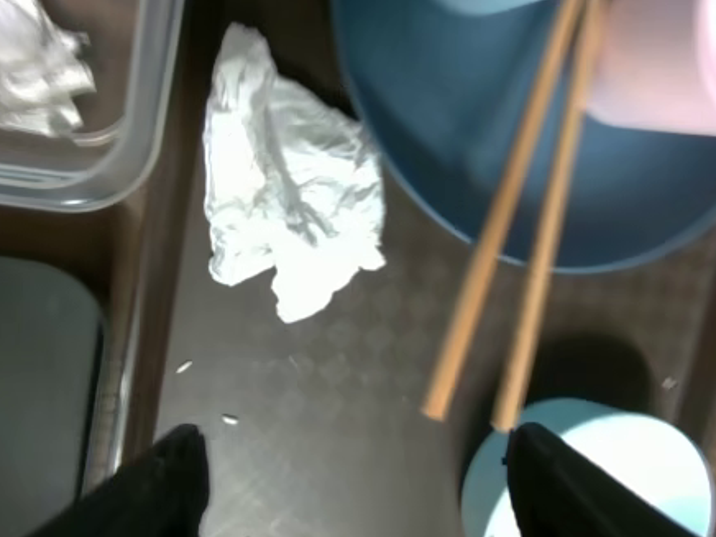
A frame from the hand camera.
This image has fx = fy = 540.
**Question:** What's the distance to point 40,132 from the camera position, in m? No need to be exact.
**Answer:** 0.19 meters

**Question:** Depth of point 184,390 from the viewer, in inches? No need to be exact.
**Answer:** 9 inches

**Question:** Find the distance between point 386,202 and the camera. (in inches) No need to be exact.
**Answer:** 9 inches

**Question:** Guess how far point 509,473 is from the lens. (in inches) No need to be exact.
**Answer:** 4 inches

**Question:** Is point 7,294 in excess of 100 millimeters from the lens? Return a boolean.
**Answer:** True

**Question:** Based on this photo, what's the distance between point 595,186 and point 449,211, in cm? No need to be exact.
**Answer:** 9 centimeters

